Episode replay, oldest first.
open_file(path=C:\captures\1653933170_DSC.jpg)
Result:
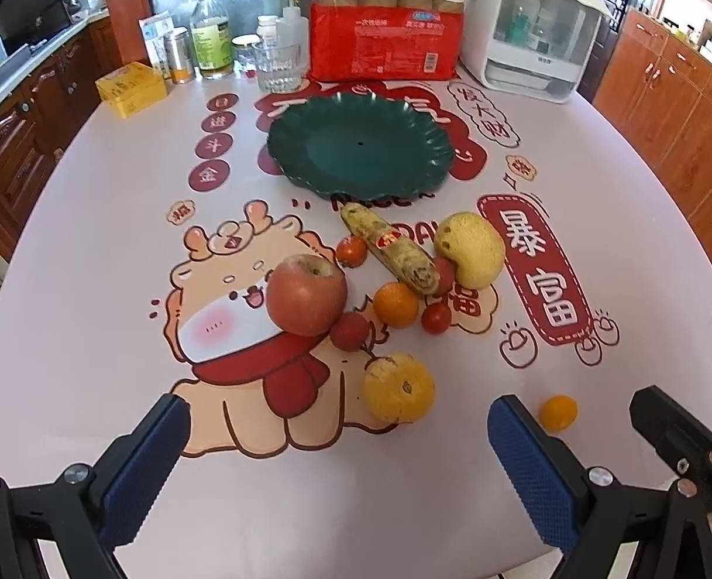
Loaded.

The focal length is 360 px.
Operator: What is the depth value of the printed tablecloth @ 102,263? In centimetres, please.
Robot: 33.4cm
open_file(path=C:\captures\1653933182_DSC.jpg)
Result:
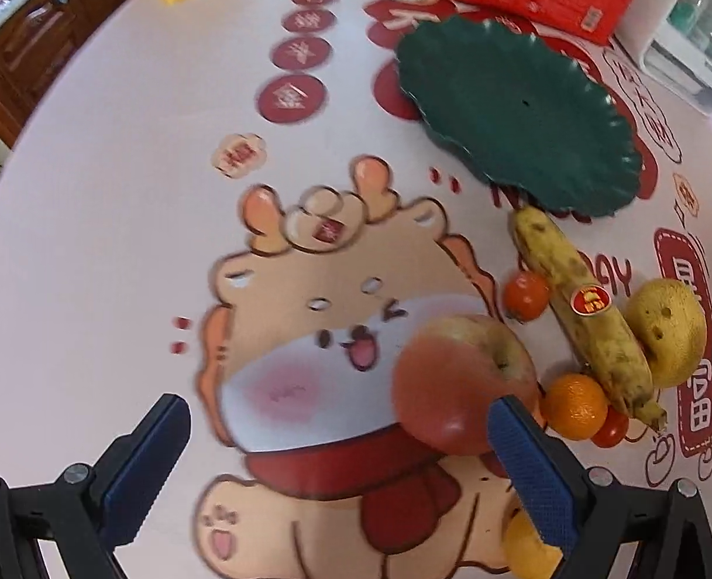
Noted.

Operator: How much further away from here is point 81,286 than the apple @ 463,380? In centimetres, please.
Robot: 5.3cm
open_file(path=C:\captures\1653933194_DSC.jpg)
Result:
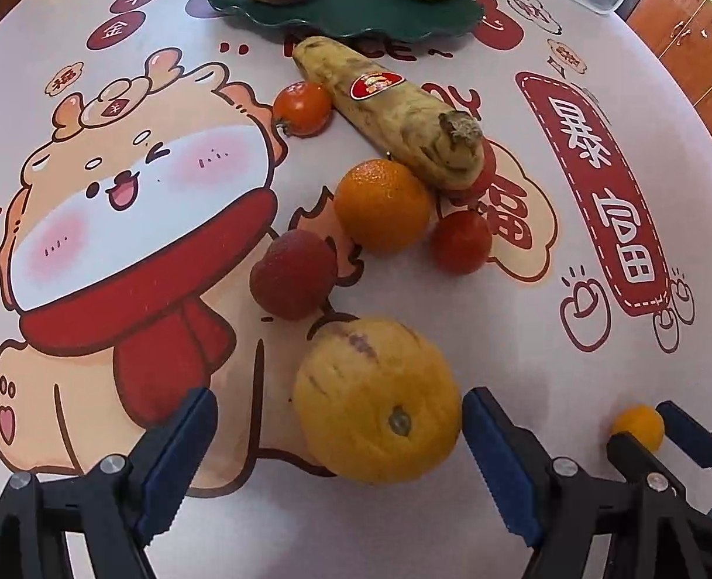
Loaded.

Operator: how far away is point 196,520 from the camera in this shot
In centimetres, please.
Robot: 11.3cm
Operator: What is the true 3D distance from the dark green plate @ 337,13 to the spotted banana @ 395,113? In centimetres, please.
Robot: 16.2cm
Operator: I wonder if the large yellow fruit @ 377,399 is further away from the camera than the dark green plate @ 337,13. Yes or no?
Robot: no
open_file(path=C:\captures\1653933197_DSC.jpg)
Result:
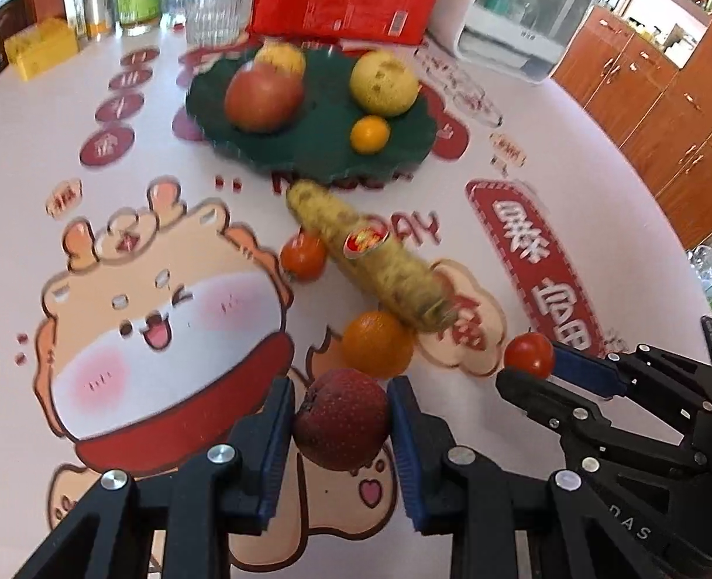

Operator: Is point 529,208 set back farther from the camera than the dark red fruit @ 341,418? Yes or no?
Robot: yes
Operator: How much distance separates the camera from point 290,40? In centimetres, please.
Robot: 41.6cm
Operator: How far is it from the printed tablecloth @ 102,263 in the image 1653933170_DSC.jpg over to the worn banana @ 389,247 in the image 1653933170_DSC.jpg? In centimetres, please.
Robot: 31.6cm
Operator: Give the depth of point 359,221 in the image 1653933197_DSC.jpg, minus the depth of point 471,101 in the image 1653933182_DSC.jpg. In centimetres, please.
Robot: -3.5cm
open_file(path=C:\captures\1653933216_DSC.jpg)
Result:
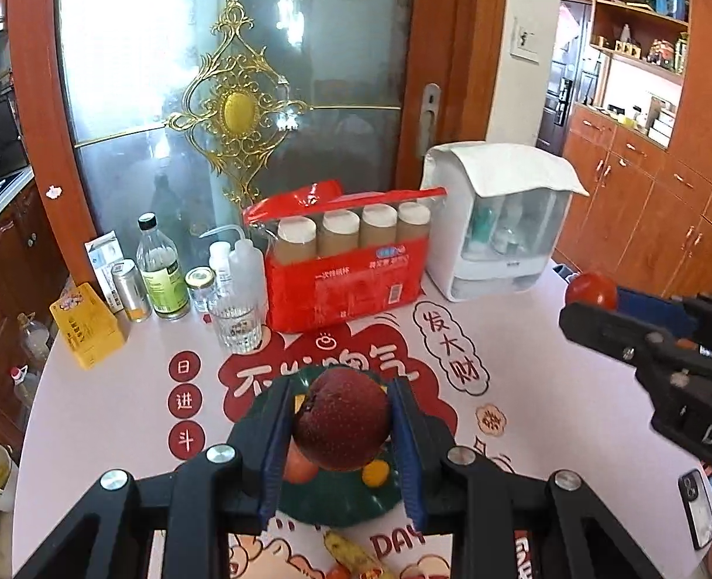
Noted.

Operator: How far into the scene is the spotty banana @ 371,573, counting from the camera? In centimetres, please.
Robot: 29.2cm
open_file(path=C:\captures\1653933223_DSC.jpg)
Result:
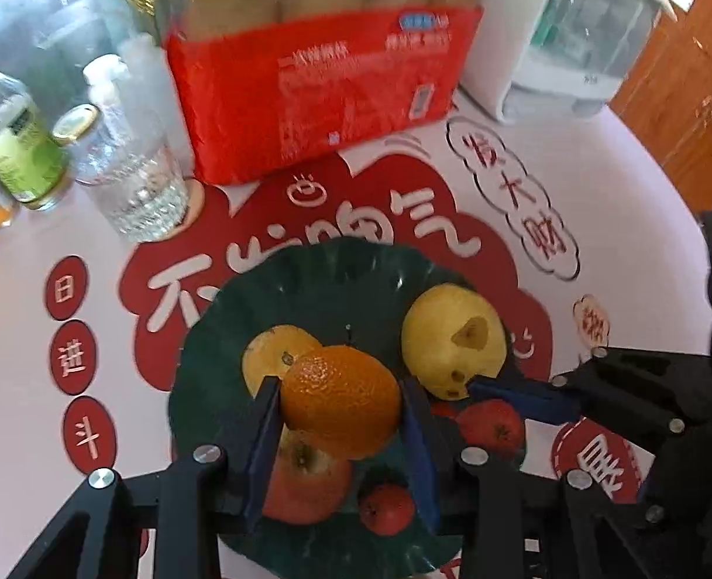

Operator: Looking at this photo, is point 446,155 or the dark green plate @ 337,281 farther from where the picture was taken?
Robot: point 446,155
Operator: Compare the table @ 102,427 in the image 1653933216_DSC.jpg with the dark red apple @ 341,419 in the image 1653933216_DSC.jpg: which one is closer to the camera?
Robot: the dark red apple
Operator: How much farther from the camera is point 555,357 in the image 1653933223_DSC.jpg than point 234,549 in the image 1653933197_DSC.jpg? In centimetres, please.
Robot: 13.0cm
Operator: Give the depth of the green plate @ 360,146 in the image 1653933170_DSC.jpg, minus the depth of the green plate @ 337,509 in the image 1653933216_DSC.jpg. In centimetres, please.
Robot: 7.7cm
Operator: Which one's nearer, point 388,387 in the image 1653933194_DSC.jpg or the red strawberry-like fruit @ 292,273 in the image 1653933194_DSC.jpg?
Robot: point 388,387 in the image 1653933194_DSC.jpg
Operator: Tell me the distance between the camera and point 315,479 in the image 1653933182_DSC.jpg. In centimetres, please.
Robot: 16.9cm
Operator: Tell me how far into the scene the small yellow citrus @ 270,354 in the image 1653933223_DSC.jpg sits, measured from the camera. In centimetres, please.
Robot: 19.1cm
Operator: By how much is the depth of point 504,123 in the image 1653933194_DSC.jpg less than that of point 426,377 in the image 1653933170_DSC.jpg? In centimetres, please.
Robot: 4.5cm
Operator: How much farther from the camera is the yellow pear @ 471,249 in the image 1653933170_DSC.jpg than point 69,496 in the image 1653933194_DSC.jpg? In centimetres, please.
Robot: 25.3cm
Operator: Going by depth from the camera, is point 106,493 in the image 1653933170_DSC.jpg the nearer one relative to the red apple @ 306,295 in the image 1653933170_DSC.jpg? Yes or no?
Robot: yes
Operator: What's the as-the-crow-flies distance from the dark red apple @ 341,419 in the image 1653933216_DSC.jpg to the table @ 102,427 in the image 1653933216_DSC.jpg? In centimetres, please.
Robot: 51.5cm
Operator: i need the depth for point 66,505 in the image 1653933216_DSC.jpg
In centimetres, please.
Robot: 30.3cm
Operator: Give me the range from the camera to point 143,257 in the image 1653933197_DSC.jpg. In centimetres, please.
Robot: 20.9cm
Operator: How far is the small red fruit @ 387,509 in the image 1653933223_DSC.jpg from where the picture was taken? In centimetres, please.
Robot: 18.2cm
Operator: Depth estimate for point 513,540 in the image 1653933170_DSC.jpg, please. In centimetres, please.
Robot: 22.5cm
